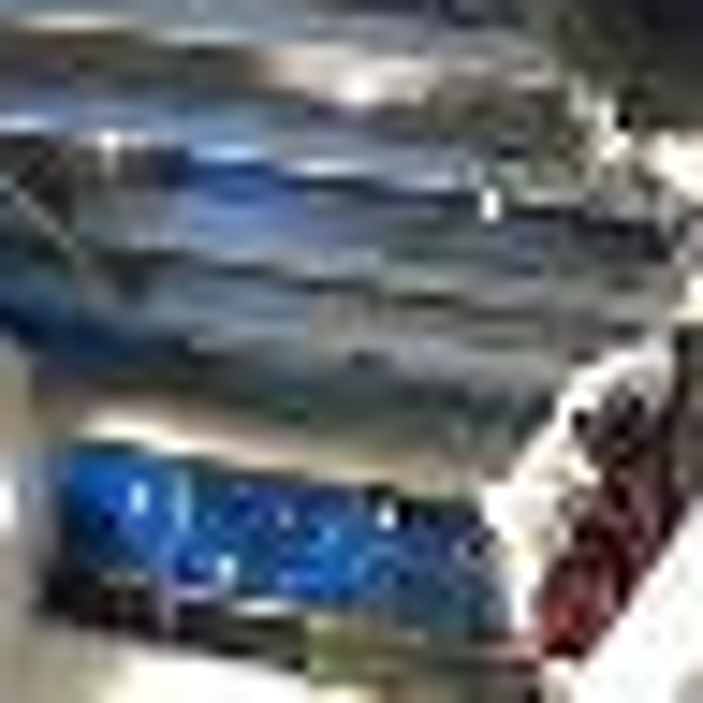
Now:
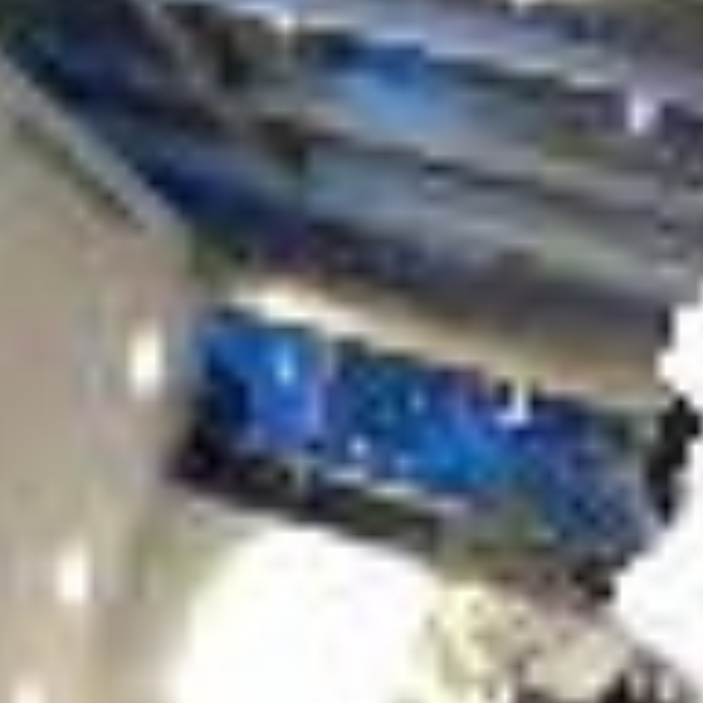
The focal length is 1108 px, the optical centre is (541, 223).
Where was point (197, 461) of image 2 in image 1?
[59, 595]
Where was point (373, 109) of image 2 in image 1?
[209, 227]
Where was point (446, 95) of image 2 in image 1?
[286, 207]
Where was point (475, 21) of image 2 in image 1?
[310, 132]
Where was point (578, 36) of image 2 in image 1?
[418, 140]
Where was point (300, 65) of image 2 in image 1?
[130, 187]
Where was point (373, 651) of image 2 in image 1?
out of view
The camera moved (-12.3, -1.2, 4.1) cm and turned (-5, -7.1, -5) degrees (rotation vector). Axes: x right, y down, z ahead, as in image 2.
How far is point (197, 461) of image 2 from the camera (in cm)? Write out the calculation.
Same point in image 1: (59, 595)
Lens distortion: too large to triangulate
Estimated depth ≈ 727.3 cm
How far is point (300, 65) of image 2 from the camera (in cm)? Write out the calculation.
Same point in image 1: (130, 187)
Lens distortion: too large to triangulate
Estimated depth ≈ 552.7 cm
